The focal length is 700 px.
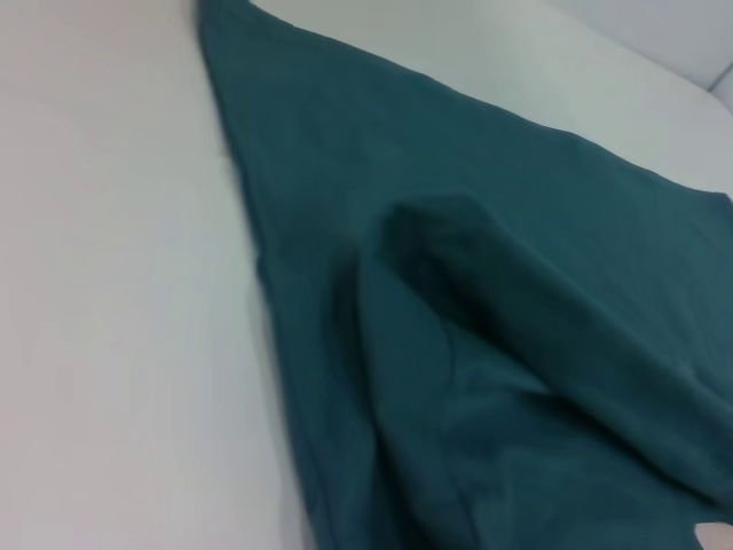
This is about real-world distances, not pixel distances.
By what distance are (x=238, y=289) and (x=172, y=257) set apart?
0.088 feet

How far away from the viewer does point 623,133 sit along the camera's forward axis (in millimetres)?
674

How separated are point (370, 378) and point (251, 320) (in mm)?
49

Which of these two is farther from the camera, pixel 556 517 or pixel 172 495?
pixel 556 517

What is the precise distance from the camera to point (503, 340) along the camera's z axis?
31.9 centimetres

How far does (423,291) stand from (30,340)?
166 millimetres

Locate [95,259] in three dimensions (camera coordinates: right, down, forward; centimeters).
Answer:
(-9.0, -0.7, 23.9)

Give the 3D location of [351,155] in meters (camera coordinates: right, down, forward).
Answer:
(-0.004, -0.066, 0.370)

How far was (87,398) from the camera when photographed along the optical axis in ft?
0.66

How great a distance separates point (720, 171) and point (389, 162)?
1.755 feet

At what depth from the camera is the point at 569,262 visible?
41.7 centimetres

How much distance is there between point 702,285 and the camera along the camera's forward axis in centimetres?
50.0

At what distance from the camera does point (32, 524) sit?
0.17 metres

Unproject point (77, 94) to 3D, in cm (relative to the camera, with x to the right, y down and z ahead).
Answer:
(-11.8, -7.8, 29.6)

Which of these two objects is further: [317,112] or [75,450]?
[317,112]

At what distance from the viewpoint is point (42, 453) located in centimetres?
18.5

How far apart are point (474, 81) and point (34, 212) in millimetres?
400

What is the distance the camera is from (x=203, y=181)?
0.30 meters

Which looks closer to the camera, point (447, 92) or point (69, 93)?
point (69, 93)

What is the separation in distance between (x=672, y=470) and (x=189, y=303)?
0.745 ft

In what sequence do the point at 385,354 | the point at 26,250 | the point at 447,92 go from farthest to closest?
the point at 447,92, the point at 385,354, the point at 26,250

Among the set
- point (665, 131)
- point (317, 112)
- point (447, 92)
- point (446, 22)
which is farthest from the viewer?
point (665, 131)

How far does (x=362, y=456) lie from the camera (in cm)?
23.0
